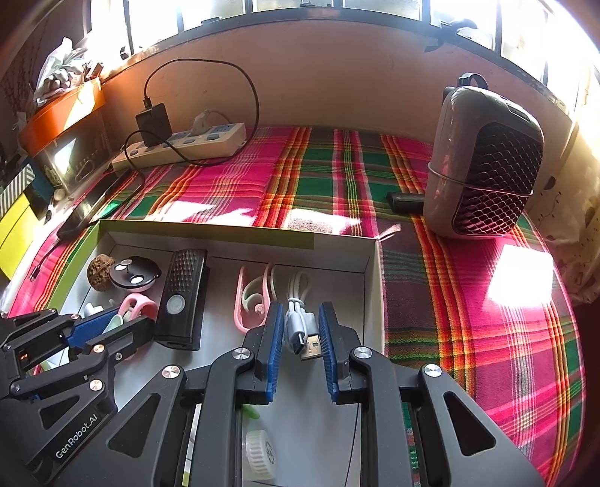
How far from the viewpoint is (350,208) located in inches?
8.08

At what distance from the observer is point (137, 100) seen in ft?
1.062

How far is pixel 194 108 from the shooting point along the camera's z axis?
346 mm

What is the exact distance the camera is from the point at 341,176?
0.796ft

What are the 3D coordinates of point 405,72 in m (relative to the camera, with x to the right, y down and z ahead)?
(0.166, -0.275, 0.246)

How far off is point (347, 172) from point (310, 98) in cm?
17.7

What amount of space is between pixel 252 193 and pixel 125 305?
0.158 meters

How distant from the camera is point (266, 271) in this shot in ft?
0.494

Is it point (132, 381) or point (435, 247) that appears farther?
point (435, 247)

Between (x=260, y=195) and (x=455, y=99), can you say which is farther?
(x=260, y=195)

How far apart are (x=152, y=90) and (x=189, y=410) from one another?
52.5cm

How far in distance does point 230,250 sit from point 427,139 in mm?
375

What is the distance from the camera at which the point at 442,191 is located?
146 millimetres

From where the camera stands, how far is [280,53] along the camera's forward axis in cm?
26.2

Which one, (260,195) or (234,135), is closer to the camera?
(260,195)

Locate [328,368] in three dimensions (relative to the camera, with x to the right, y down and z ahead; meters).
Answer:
(0.012, 0.045, 0.080)

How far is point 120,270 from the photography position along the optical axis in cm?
13.7

